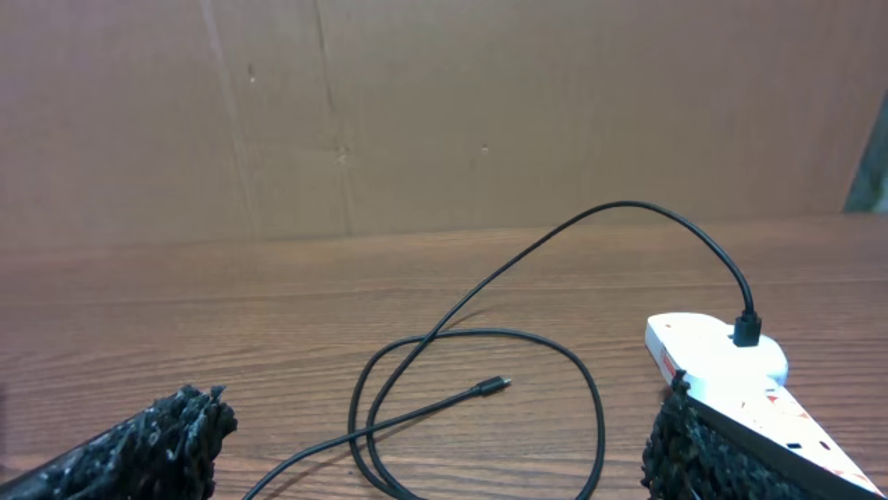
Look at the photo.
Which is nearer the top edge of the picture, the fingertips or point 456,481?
The fingertips are nearer the top of the picture than point 456,481.
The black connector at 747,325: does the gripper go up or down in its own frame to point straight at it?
It's down.
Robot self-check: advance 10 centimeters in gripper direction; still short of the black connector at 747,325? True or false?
True.
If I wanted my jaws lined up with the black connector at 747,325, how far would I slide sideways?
Around 19.3 centimeters right.
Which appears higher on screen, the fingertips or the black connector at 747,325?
The black connector at 747,325 is higher in the 2D image.
